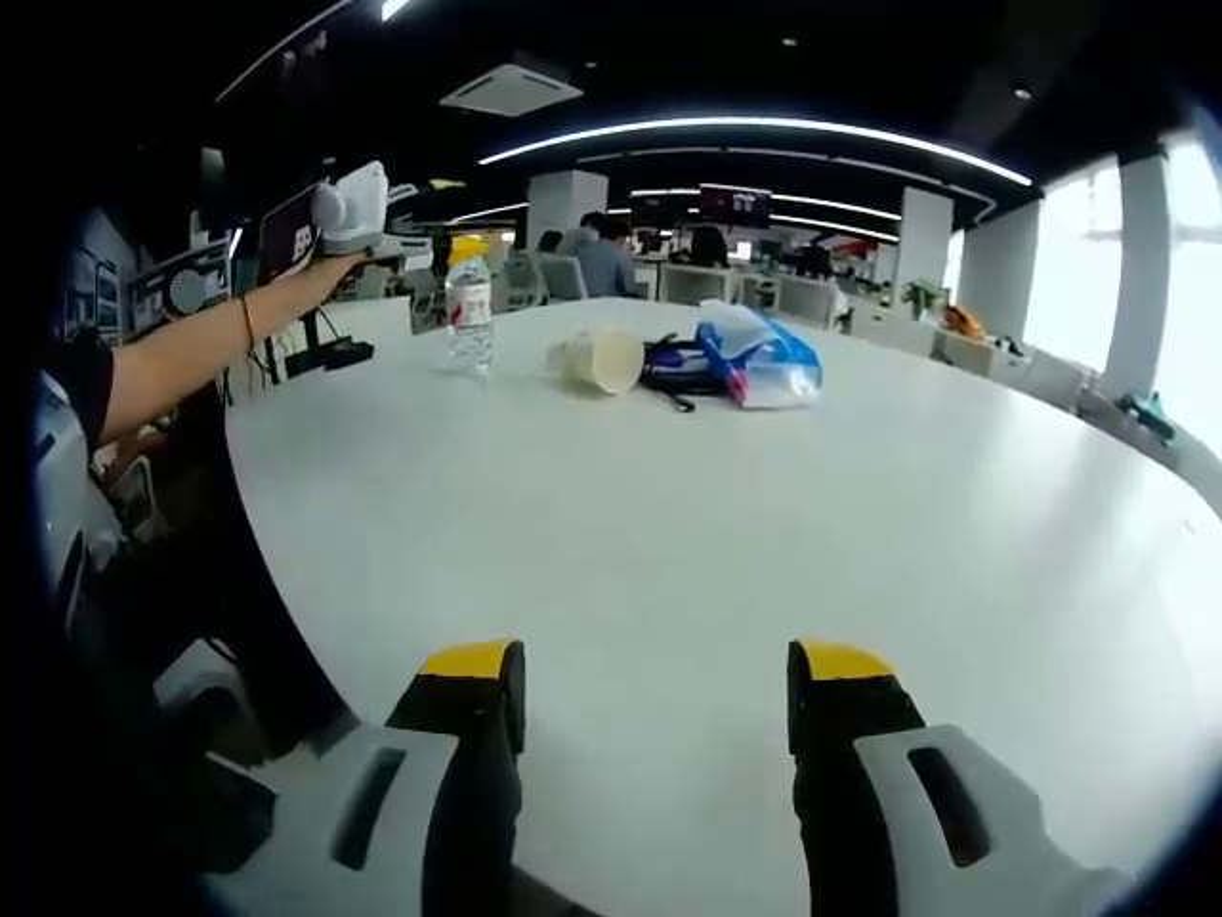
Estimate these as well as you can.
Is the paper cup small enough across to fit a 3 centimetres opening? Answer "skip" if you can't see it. No
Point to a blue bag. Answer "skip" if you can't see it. (x=755, y=360)
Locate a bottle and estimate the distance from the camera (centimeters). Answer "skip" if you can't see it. (x=468, y=306), 44.4 centimetres
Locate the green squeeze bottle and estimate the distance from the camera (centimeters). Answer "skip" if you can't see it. skip
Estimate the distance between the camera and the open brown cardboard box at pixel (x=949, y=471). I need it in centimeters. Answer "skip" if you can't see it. skip
